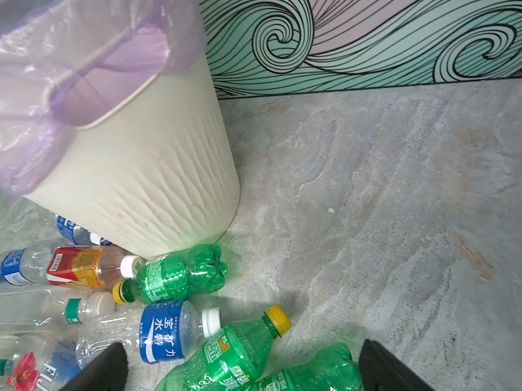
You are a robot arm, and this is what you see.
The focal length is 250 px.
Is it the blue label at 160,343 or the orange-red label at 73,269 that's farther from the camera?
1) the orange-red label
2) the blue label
1)
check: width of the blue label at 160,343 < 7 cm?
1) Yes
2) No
1)
